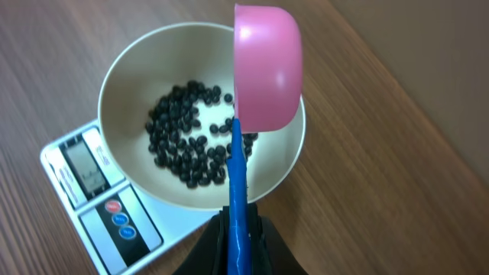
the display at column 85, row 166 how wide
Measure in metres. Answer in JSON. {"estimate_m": 0.019}
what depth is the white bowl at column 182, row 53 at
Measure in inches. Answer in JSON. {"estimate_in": 9.6}
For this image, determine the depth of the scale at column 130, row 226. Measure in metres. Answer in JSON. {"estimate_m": 0.235}
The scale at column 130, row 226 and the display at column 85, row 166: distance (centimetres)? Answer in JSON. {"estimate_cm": 7.5}
